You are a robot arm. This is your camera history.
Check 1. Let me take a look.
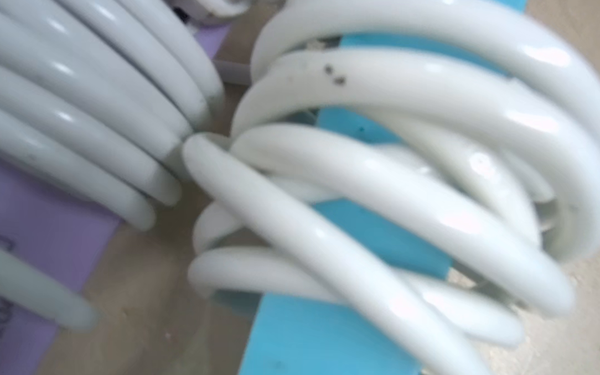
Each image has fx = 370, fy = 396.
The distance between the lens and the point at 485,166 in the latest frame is 6.0cm.
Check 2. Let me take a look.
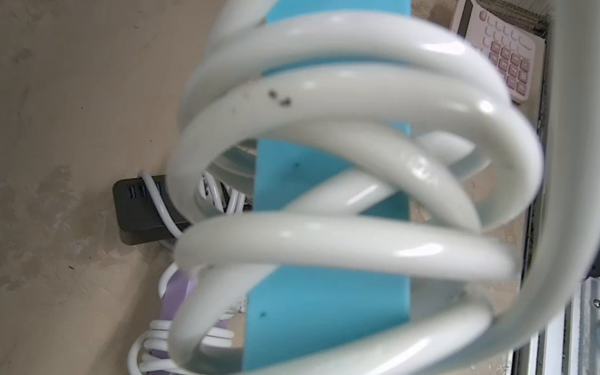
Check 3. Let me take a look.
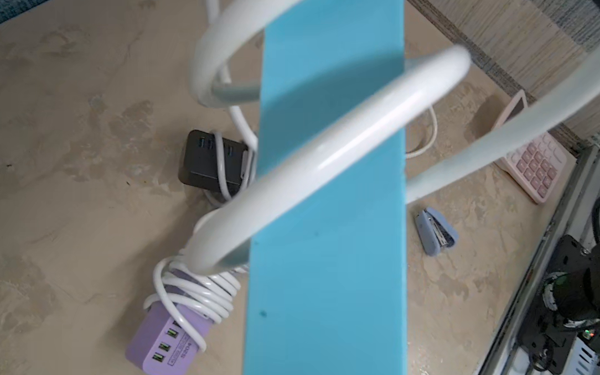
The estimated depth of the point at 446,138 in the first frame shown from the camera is 6.0cm.
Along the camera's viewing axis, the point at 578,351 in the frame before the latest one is 37.9cm out.
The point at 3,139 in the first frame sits 7.4cm from the camera.
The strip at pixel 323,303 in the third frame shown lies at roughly 7.3cm from the camera.
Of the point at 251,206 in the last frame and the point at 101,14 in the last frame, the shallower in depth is the point at 251,206 in the last frame.
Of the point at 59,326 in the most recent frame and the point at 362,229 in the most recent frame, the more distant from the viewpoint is the point at 59,326 in the most recent frame.
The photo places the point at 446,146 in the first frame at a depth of 6.0cm.
